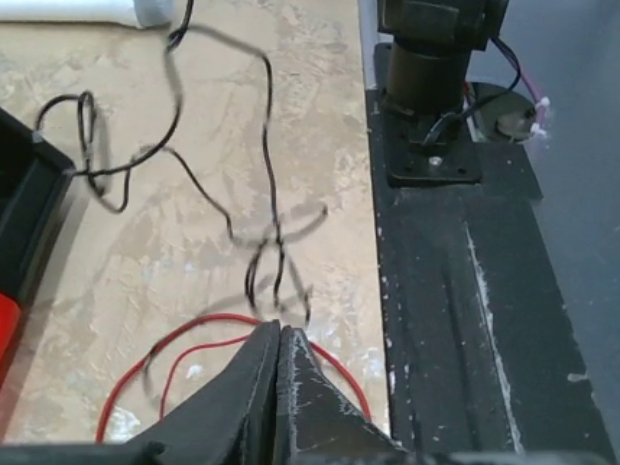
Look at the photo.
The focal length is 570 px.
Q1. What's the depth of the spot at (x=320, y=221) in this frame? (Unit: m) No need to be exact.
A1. 0.40

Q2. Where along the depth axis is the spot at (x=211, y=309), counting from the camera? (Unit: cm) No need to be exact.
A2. 34

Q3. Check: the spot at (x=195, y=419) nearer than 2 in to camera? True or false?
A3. false

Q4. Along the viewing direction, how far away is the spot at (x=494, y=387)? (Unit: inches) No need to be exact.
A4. 12

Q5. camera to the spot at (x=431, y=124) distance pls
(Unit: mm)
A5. 449

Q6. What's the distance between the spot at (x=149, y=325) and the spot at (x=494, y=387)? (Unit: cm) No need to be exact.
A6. 20

